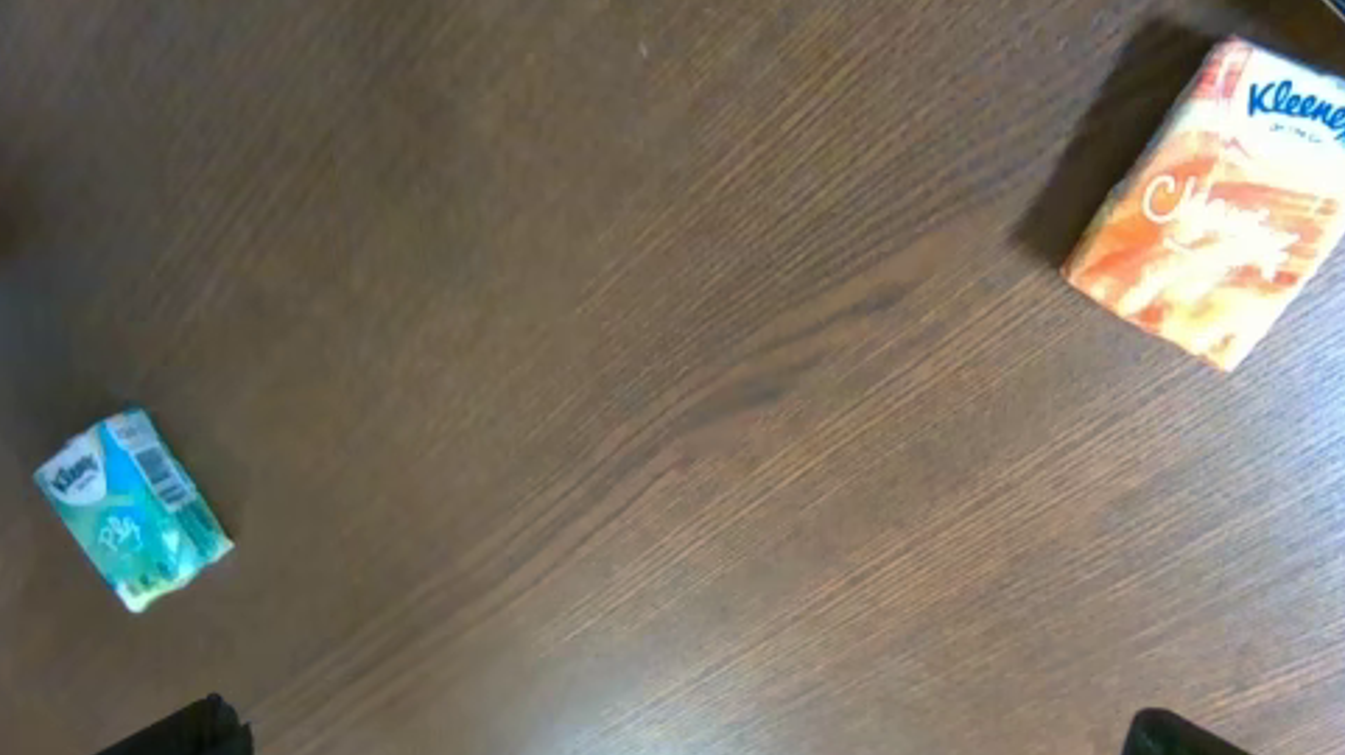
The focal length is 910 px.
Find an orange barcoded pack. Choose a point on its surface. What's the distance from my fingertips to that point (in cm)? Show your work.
Where the fingertips would meet: at (677, 753), depth ≈ 9.5 cm
Orange barcoded pack: at (1276, 155), depth ≈ 23.3 cm
Forward = object depth - fingertip depth = 23.3 - 9.5 = 13.8 cm
Right of the fingertips ≈ 15.5 cm
Down from the fingertips ≈ -10.3 cm
Total distance = √(forward² + right² + down²) = √(13.8² + 15.5² + (-10.3)²) = 23.2 cm
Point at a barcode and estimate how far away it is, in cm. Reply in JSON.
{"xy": [163, 476], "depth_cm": 39.3}
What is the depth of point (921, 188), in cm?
28.5
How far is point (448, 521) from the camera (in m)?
0.38
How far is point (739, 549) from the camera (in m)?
0.34
